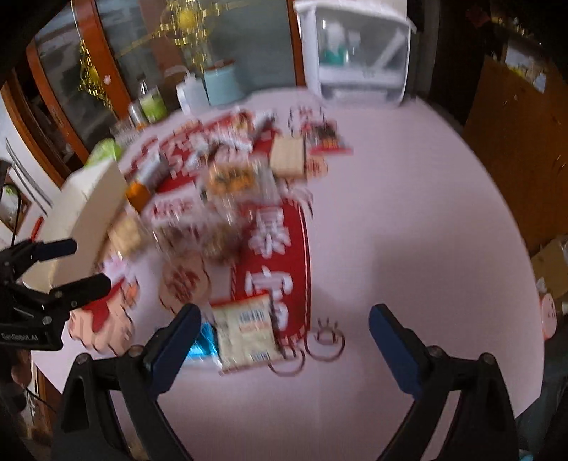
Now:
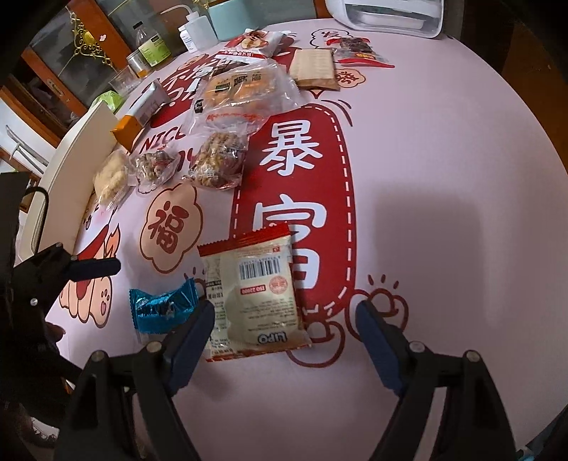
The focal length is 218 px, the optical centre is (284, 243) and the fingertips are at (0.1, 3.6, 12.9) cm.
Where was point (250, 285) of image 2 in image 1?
[246, 327]
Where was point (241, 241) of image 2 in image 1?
[240, 301]
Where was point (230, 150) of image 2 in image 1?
[229, 237]
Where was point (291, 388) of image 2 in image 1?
[273, 389]
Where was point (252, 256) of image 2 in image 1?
[247, 310]
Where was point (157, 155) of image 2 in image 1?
[172, 230]
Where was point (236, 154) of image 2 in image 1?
[233, 239]
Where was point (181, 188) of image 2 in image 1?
[191, 256]
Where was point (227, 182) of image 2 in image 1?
[227, 258]
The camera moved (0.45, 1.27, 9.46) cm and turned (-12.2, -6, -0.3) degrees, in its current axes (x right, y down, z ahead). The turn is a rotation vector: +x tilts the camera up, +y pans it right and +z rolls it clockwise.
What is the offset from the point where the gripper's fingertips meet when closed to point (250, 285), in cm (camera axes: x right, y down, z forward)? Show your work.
Match in image 1: (246, 327)
Lens distortion: too large to triangulate
Depth ≈ 13.5 cm
Right of the camera = (x - centre x) * depth / focal length = (250 - 284) * 13.5 / 218 = -2.1 cm
Down from the camera = (y - centre y) * depth / focal length = (285 - 243) * 13.5 / 218 = 2.6 cm
Offset = (right, down, depth) - fingertips = (-2.1, 2.6, 13.5) - (0.1, 3.6, 12.9) = (-2.2, -1.0, 0.6) cm
Between the fingers? maybe
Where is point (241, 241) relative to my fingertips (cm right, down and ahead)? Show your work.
Match in image 1: (240, 301)
Lens distortion: too large to triangulate
Depth ≈ 14.9 cm
Right of the camera = (x - centre x) * depth / focal length = (241 - 284) * 14.9 / 218 = -2.9 cm
Down from the camera = (y - centre y) * depth / focal length = (241 - 243) * 14.9 / 218 = -0.1 cm
Offset = (right, down, depth) - fingertips = (-2.9, -0.1, 14.9) - (0.1, 3.6, 12.9) = (-3.0, -3.7, 2.0) cm
Between the fingers? no
